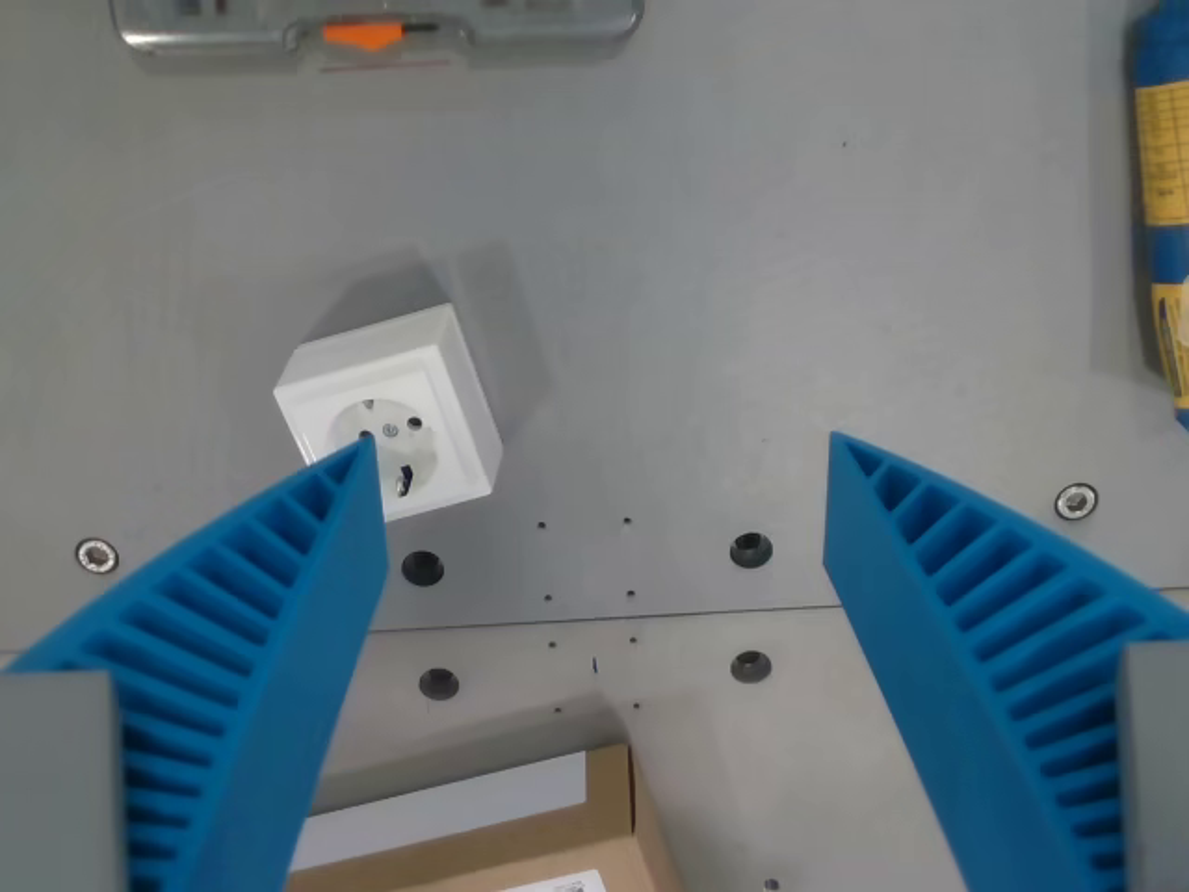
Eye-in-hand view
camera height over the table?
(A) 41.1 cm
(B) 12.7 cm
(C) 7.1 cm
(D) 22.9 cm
A
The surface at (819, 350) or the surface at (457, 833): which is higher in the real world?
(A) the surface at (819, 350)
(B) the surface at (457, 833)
B
